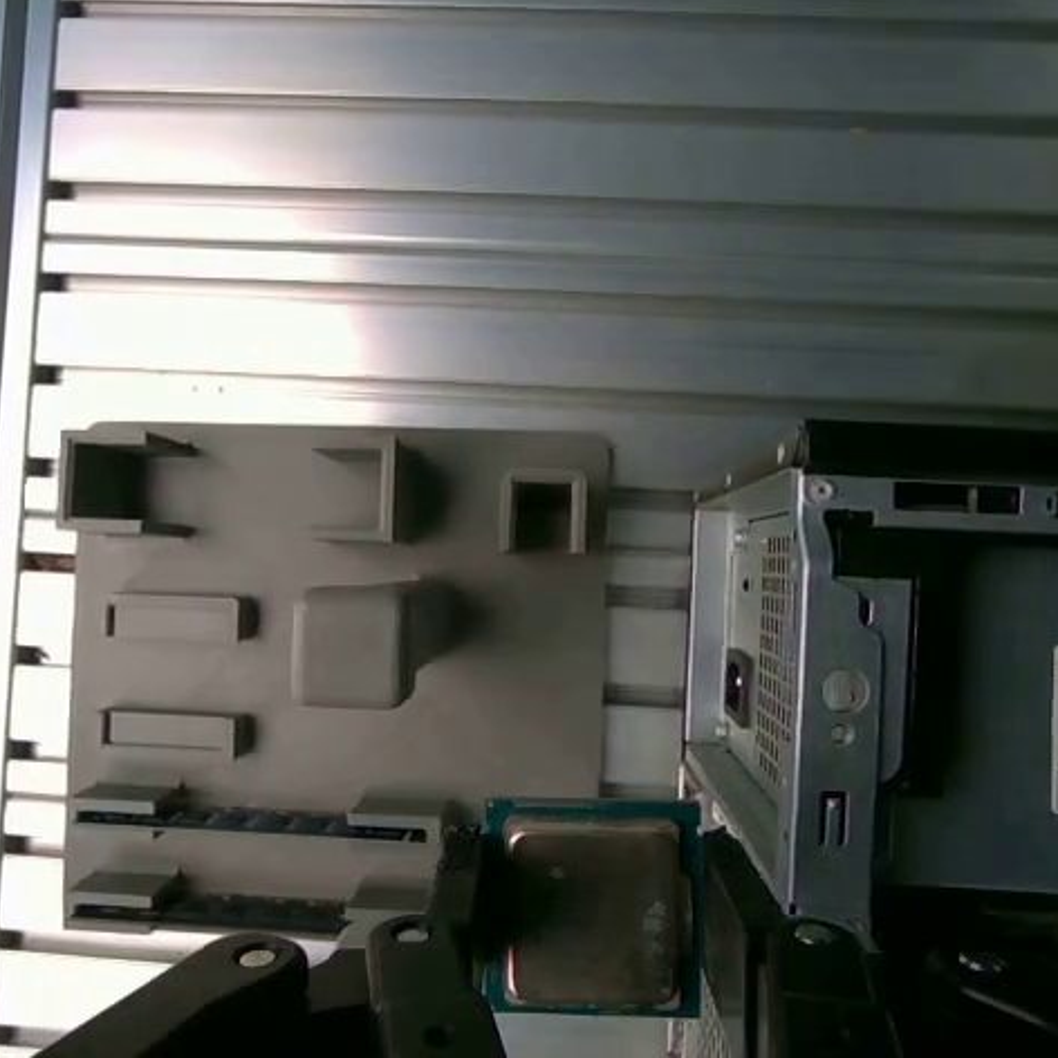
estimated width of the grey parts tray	218mm
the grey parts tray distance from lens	218mm
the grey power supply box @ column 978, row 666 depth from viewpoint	197mm
